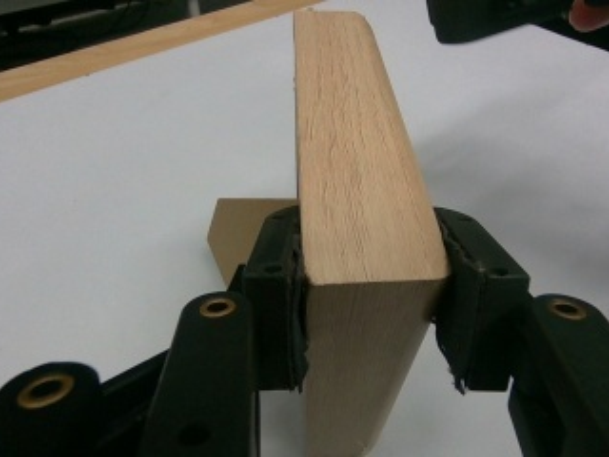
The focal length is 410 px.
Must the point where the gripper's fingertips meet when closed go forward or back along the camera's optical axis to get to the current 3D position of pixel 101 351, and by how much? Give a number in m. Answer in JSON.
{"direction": "forward", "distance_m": 0.084}

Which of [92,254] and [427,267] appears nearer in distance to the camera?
[427,267]

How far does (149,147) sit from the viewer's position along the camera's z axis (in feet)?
0.971

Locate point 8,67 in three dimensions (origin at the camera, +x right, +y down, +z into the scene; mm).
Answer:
(-1087, -593, 1582)

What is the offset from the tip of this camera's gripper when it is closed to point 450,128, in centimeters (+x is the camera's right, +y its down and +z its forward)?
(9.5, -7.9, 20.0)

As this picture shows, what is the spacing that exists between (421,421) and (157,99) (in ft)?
0.982

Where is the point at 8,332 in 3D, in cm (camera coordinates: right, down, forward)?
(-13.9, 4.9, 20.2)

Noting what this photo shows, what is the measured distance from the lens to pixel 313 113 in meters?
0.099

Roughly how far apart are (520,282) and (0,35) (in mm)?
2238

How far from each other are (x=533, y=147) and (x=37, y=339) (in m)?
0.329

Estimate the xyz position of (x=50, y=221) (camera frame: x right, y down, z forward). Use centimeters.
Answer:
(-14.8, -0.4, 24.9)

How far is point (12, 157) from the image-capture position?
11.43 inches

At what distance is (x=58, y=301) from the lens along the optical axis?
213 millimetres

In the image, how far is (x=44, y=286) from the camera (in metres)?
0.219

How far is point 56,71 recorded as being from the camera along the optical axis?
0.409m

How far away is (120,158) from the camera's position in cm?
28.8

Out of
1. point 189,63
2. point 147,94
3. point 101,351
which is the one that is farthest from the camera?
point 189,63

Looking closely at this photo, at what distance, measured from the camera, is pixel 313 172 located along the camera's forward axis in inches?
3.36

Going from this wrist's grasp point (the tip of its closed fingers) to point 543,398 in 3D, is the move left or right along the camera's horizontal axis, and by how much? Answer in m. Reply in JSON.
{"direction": "right", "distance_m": 0.018}

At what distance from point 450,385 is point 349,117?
0.138m

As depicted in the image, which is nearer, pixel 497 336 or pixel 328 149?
pixel 497 336

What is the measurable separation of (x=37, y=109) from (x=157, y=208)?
15.9 cm

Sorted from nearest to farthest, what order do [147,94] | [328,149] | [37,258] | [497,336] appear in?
[497,336] < [328,149] < [37,258] < [147,94]

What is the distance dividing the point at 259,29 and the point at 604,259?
1.220ft

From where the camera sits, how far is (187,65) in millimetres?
376

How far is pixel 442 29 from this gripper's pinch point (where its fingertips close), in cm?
7.7

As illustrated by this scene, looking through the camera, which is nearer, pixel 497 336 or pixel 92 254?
pixel 497 336
